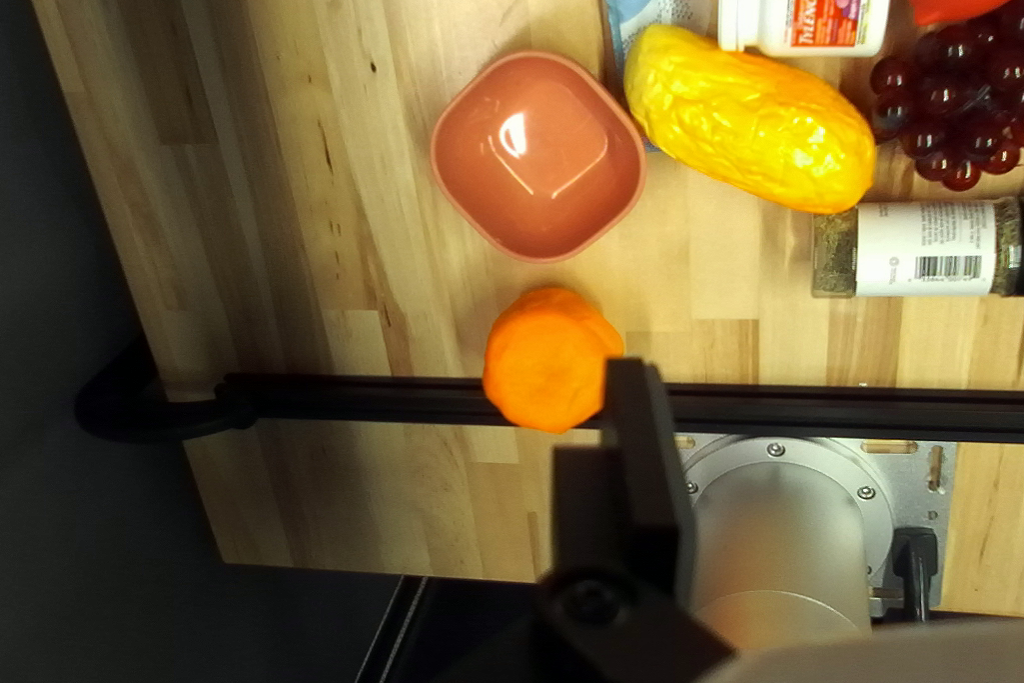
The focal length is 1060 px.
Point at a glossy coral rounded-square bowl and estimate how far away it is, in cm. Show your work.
Position in the image: (533, 137)
Edge pixels: (467, 86), (609, 227)
Apparent size = √((609 - 467)² + (227 - 86)²) = 200 px
True size ≈ 9.5 cm
Depth = focal length · true size / apparent size = 1060 · 9.5 / 200 = 50.4 cm
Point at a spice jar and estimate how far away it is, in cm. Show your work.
Position in the image: (979, 246)
Edge pixels: (939, 203), (940, 295)
Apparent size = √((940 - 939)² + (295 - 203)²) = 92 px
True size ≈ 4.1 cm
Depth = focal length · true size / apparent size = 1060 · 4.1 / 92 = 47.2 cm
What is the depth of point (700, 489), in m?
0.585
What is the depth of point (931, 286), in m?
0.479
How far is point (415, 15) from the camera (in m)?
0.507
